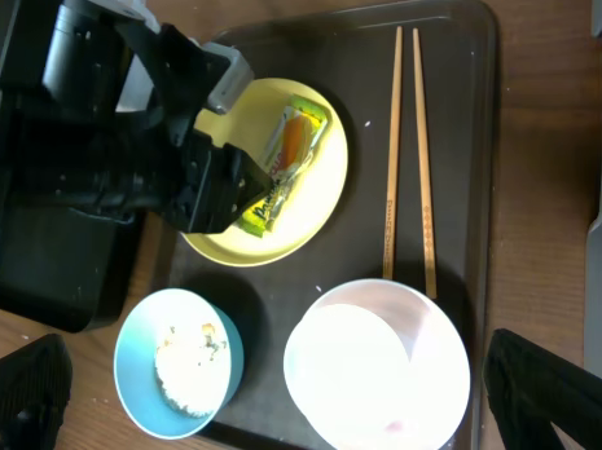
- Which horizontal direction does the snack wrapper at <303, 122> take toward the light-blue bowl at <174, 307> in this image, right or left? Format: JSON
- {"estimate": "left"}
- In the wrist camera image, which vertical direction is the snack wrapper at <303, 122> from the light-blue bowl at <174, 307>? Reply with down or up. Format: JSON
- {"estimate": "up"}
